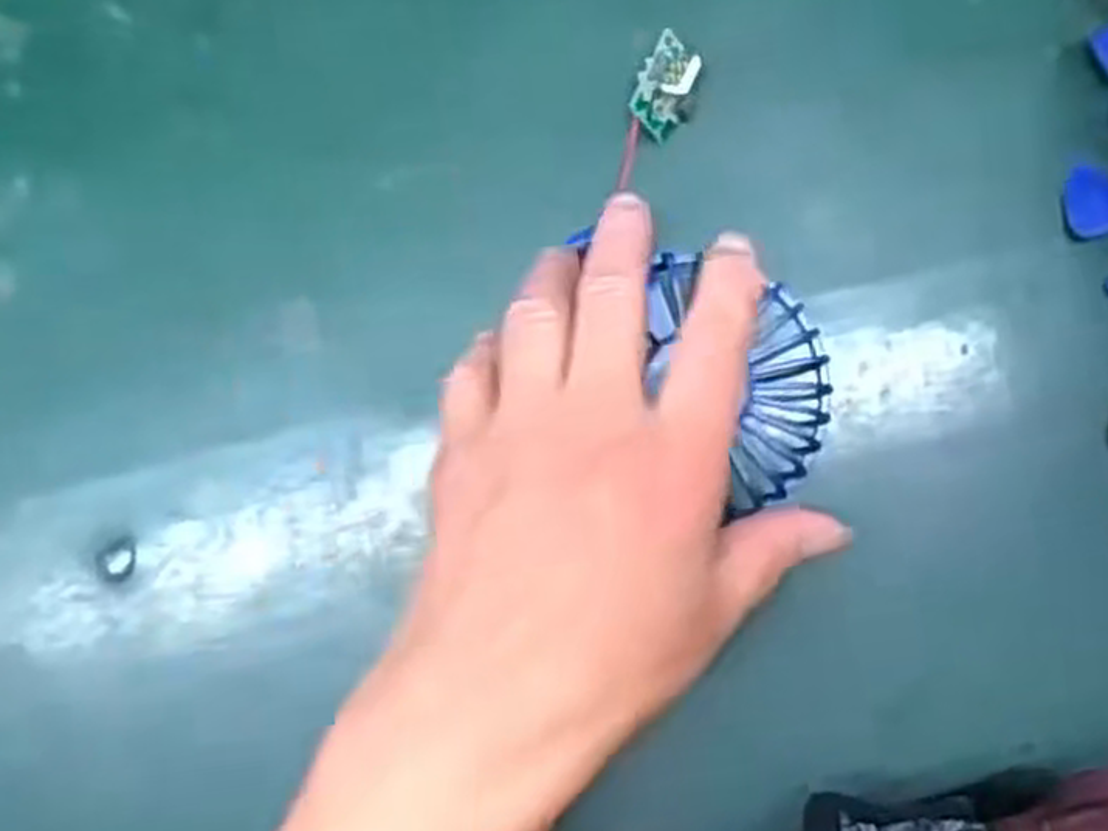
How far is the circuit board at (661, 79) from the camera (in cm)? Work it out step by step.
Edge pixels: (690, 48), (641, 135)
True size ~ 3.2 cm
Size in pixels = sqrt((690 - 641)**2 + (135 - 48)**2) = 100 px
Focal length ~ 1210 px
Distance from the camera = focal length * true size / size in pixels = 1210 * 3.2 / 100 = 38.7 cm
